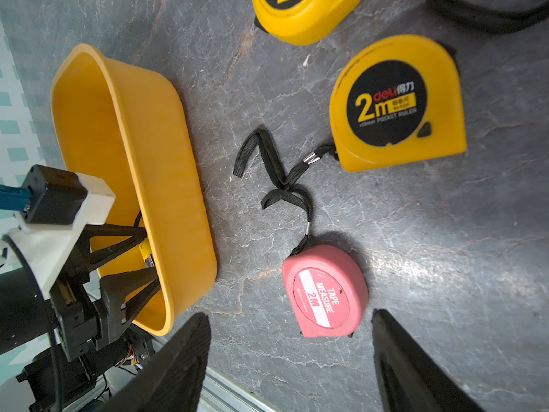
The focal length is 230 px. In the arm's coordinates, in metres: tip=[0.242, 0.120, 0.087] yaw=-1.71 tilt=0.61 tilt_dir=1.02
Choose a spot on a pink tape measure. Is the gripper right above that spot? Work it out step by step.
Pink tape measure: at (324, 278)
Spot straight below the gripper: (348, 257)
Error right in the image ≈ -0.012 m
Error up in the image ≈ -0.013 m
Image right, in the arm's axes = (cos(yaw), sin(yaw)) = (cos(-1.71), sin(-1.71)) = (-0.139, -0.990)
Image up, in the arm's axes = (-sin(yaw), cos(yaw)) = (0.990, -0.139)
Move = error right × image right + error up × image up = -0.012 × (-0.139, -0.990) + (-0.013) × (0.990, -0.139) = (-0.011, 0.014) m
New position = tip + move = (0.242, 0.120) + (-0.011, 0.014) = (0.231, 0.134) m
Distance to move = √((-0.011)² + 0.014²) = 0.018 m
Lined up (within 0.02 m)? 0.018 < 0.02, so yes
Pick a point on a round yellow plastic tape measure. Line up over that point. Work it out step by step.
Round yellow plastic tape measure: at (397, 121)
Spot straight below the gripper: (348, 257)
Error right in the image ≈ 0.025 m
Error up in the image ≈ 0.079 m
Image right, in the arm's axes = (cos(yaw), sin(yaw)) = (cos(-1.71), sin(-1.71)) = (-0.139, -0.990)
Image up, in the arm's axes = (-sin(yaw), cos(yaw)) = (0.990, -0.139)
Move = error right × image right + error up × image up = 0.025 × (-0.139, -0.990) + 0.079 × (0.990, -0.139) = (0.075, -0.036) m
New position = tip + move = (0.242, 0.120) + (0.075, -0.036) = (0.317, 0.084) m
Distance to move = √(0.075² + (-0.036)²) = 0.083 m
Lined up to begin with (within 0.02 m)? 0.083 ≥ 0.02, so no
